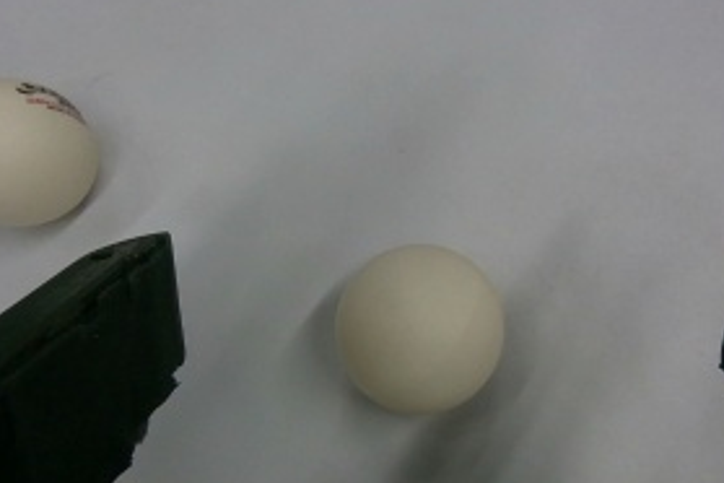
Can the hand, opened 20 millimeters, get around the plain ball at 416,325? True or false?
False.

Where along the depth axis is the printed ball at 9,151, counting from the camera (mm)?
137

